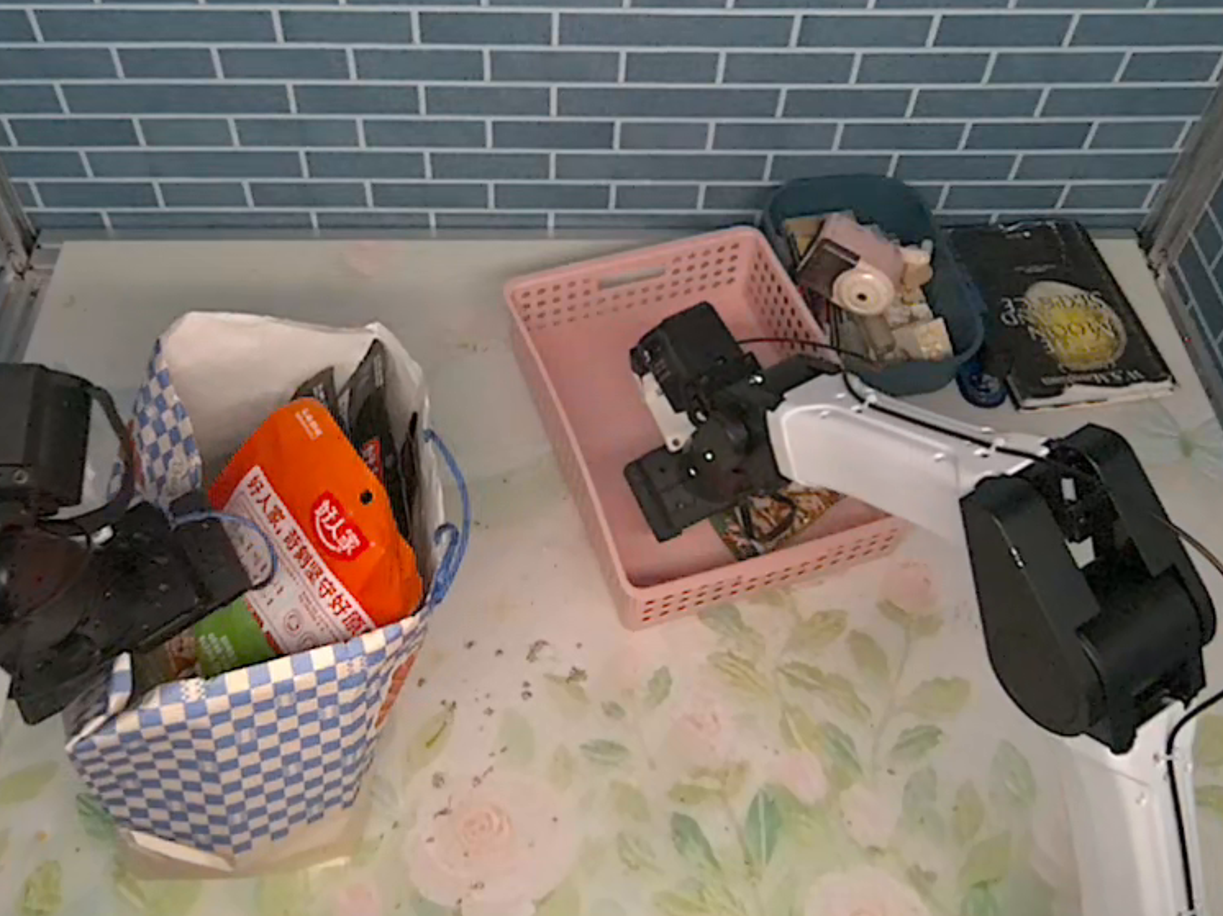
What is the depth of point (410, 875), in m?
0.842
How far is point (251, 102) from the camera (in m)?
1.152
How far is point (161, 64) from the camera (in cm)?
111.9
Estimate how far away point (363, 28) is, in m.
1.082
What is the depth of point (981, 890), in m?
0.837
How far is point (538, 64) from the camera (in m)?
1.117
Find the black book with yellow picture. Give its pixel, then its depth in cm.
(1054, 326), 114.5 cm
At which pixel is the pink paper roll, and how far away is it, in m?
(864, 292), 1.106 m
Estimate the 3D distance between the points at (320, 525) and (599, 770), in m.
0.303
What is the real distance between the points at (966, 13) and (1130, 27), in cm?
14.8
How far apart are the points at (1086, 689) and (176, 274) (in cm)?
93.2
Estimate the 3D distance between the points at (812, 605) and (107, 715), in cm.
55.7
